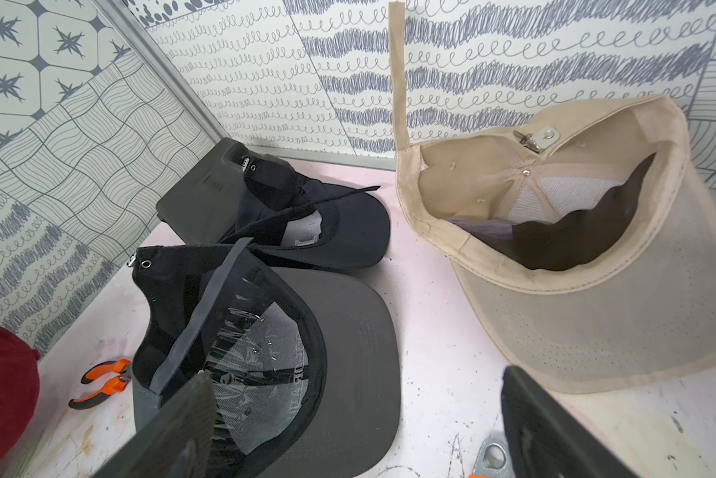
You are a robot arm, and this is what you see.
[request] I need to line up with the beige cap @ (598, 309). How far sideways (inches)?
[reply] Right 7.6 inches.
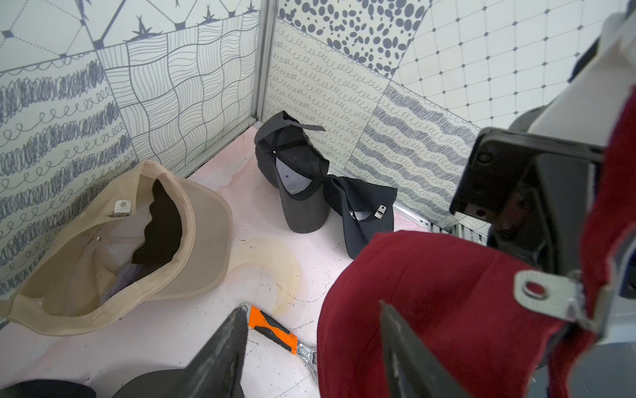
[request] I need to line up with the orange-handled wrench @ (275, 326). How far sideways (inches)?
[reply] Left 2.6 inches.
